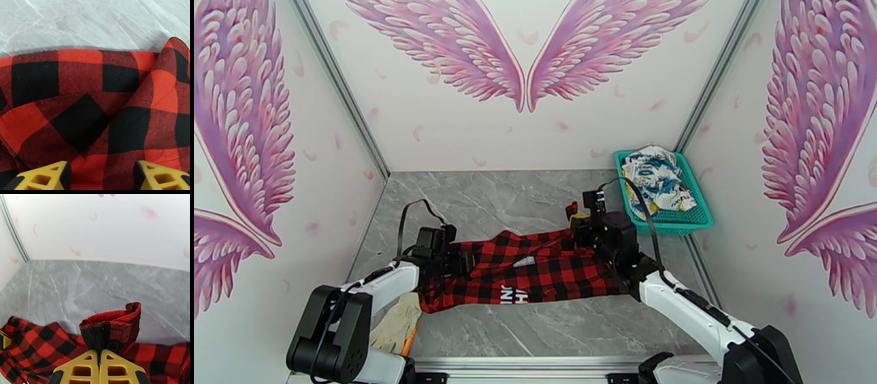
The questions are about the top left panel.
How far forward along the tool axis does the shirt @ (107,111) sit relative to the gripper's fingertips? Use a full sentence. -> In the pointing direction, the distance still to close between the jaws and the shirt @ (107,111) is 4.2 cm.
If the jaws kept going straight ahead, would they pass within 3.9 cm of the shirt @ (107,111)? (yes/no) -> yes
